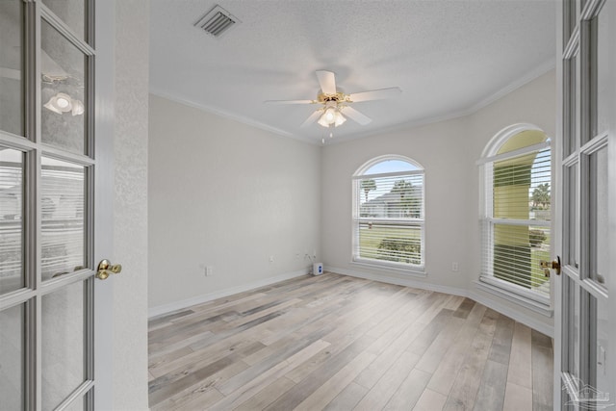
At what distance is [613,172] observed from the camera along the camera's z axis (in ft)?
1.92

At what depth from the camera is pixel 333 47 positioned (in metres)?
2.23

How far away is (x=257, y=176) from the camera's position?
13.8ft

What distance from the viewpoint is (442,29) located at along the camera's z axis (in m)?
2.01

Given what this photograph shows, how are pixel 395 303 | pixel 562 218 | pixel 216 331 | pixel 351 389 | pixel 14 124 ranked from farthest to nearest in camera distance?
pixel 395 303 > pixel 216 331 > pixel 351 389 > pixel 562 218 > pixel 14 124

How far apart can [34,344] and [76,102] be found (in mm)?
744

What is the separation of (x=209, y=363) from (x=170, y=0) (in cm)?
266

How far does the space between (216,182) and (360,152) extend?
261 cm

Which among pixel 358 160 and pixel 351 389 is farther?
pixel 358 160

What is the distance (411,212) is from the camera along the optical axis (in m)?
4.35

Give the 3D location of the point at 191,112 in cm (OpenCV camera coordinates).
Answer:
(-150, -120, 338)

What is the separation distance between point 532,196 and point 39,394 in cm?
399

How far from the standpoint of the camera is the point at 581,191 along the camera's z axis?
839 millimetres

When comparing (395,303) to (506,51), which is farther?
(395,303)

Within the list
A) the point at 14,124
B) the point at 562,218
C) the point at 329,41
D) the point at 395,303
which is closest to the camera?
the point at 14,124

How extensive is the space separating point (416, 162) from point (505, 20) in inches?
94.6

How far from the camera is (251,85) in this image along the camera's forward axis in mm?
2926

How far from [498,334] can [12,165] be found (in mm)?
3561

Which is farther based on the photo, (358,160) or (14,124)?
(358,160)

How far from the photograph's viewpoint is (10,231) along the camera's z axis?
660 millimetres

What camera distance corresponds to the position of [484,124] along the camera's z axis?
339 centimetres

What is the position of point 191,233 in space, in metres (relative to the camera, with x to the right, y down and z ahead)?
(-1.51, 0.36, 3.38)

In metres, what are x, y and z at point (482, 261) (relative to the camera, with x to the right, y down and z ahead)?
(2.33, 0.74, 3.50)
